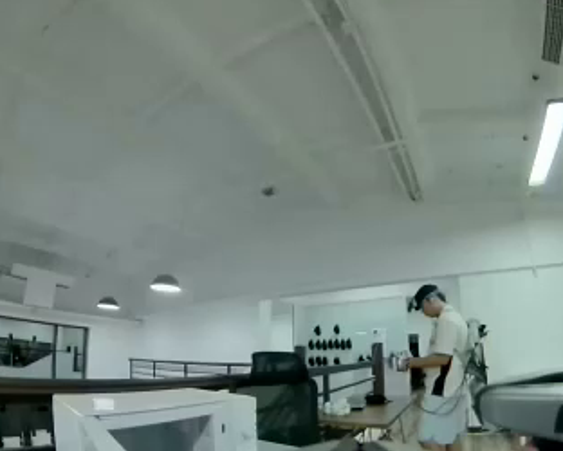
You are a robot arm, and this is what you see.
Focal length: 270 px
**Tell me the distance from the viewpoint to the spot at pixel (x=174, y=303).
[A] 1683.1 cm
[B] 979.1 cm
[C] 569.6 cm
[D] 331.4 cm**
[C] 569.6 cm

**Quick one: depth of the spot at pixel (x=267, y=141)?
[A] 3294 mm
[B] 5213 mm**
[A] 3294 mm

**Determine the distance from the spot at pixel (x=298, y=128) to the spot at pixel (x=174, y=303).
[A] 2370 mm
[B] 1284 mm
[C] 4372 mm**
[C] 4372 mm

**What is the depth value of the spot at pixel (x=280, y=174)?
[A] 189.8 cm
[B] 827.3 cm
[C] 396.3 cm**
[C] 396.3 cm

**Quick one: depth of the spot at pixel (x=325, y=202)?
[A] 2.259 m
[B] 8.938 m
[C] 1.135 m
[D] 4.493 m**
[D] 4.493 m

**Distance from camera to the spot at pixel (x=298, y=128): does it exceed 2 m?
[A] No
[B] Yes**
[B] Yes

